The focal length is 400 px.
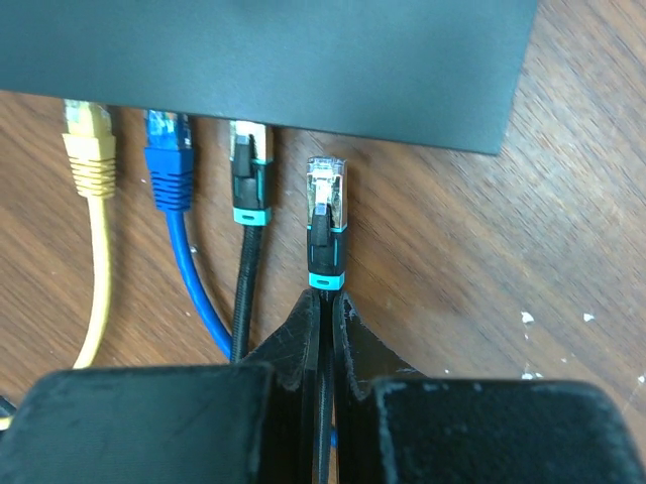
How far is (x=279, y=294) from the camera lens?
15.6 cm

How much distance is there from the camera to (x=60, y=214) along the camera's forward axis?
163 mm

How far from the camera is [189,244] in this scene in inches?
6.13

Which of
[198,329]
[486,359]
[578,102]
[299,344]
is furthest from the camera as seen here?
[198,329]

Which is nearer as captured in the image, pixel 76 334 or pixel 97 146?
pixel 97 146

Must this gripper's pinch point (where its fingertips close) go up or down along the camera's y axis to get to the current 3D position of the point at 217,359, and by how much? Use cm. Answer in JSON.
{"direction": "down", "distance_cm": 3.1}

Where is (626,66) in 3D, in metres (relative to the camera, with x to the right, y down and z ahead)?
(0.082, -0.051, 0.109)

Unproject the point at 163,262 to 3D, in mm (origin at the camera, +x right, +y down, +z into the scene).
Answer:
(-68, 6, 161)

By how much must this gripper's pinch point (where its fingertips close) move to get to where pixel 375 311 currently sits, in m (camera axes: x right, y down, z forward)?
(0.018, 0.006, 0.001)

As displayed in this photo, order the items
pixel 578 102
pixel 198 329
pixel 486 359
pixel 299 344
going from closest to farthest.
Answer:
pixel 299 344 → pixel 578 102 → pixel 486 359 → pixel 198 329

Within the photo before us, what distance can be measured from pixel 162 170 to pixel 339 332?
0.264 ft

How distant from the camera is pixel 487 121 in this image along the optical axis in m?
0.098

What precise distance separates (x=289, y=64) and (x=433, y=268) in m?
0.082

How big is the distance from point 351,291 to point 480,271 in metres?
0.047

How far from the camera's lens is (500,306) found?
0.461 feet

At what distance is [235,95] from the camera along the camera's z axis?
108 millimetres

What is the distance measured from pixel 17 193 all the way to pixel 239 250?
0.325 feet

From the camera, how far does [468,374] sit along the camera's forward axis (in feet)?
0.501

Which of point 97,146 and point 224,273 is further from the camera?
point 224,273

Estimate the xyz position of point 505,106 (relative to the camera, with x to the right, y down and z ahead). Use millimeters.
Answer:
(42, -34, 96)

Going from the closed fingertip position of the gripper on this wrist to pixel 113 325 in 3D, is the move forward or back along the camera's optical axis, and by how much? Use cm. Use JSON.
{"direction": "forward", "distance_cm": 2.9}

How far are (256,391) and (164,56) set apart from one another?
0.105 metres

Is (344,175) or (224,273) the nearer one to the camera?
(344,175)

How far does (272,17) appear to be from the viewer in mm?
99

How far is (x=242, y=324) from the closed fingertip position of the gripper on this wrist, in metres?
0.034

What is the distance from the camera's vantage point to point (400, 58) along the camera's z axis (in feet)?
0.314
